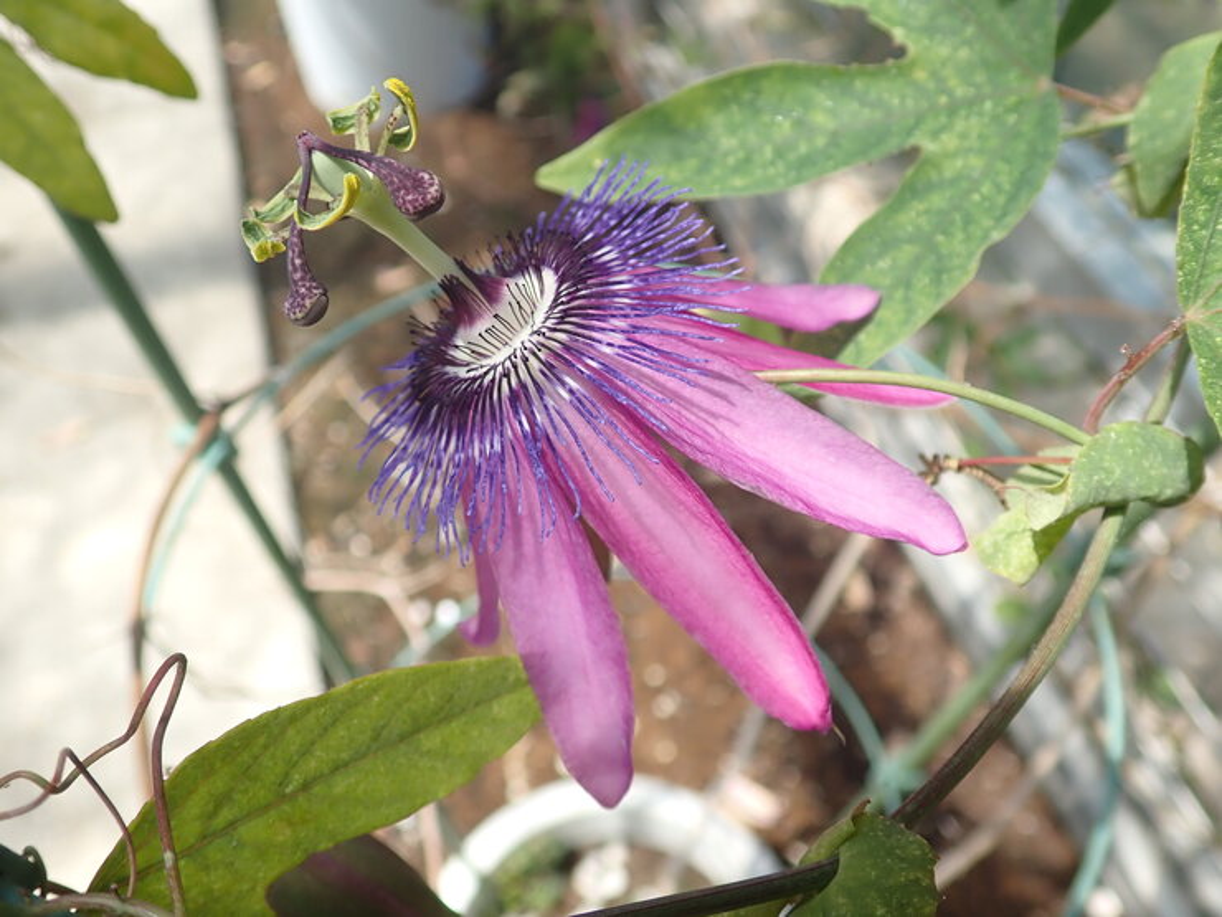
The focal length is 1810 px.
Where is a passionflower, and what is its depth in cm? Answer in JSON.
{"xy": [598, 443], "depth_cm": 21.0}
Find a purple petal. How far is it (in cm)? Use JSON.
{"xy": [570, 646], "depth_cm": 19.6}
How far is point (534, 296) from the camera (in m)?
0.229
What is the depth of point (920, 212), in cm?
23.2
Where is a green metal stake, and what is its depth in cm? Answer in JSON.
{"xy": [194, 415], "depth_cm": 28.5}
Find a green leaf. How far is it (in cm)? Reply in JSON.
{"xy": [1133, 468], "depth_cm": 19.8}
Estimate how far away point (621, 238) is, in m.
0.227
